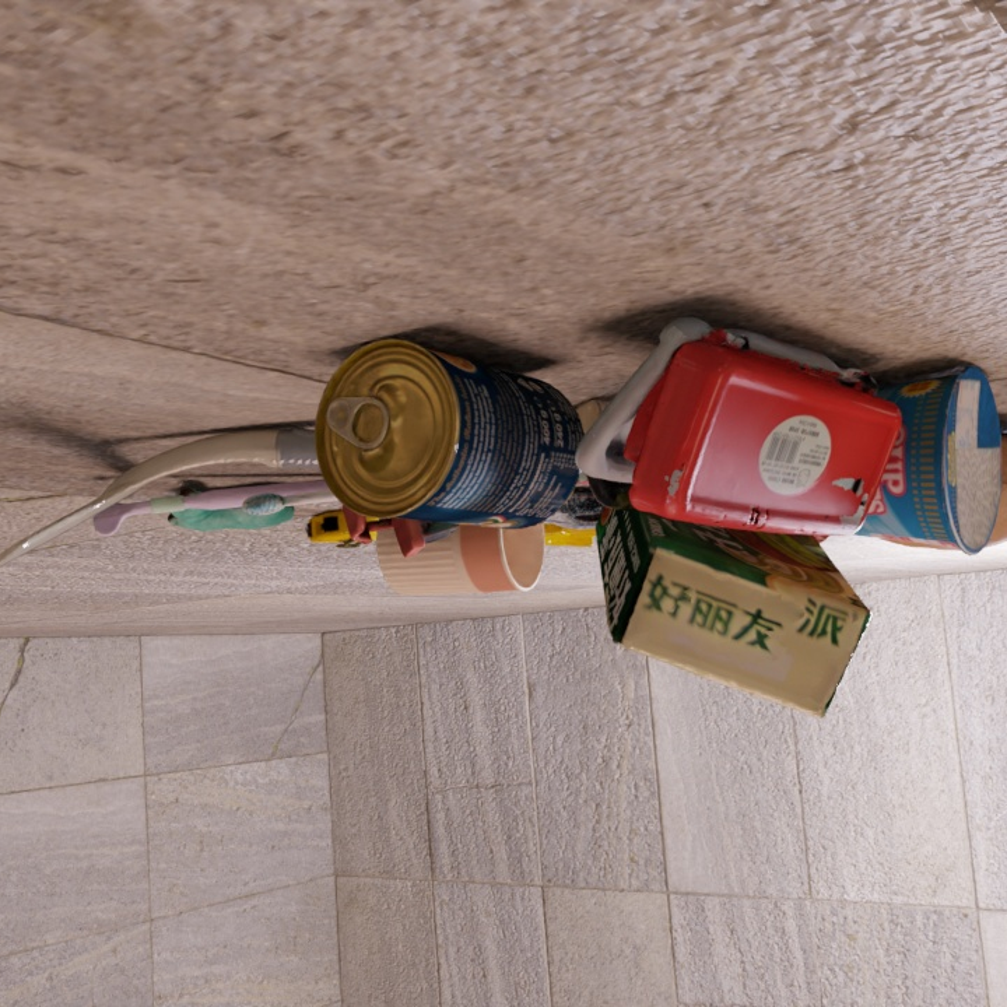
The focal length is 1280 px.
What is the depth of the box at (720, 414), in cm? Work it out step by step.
Edges: (615, 395), (881, 486)
True size ≈ 12.9 cm
Apparent size = √((881 - 615)² + (486 - 395)²) = 281 px
Depth = focal length · true size / apparent size = 1280 · 12.9 / 281 = 58.8 cm
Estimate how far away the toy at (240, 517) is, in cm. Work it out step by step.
Edges: (176, 526), (290, 506)
True size ≈ 8.2 cm
Apparent size = √((290 - 176)² + (526 - 506)²) = 116 px
Depth = focal length · true size / apparent size = 1280 · 8.2 / 116 = 90.5 cm
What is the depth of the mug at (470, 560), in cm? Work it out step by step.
Edges: (377, 560), (544, 552)
True size ≈ 12.9 cm
Apparent size = √((544 - 377)² + (560 - 552)²) = 167 px
Depth = focal length · true size / apparent size = 1280 · 12.9 / 167 = 98.9 cm
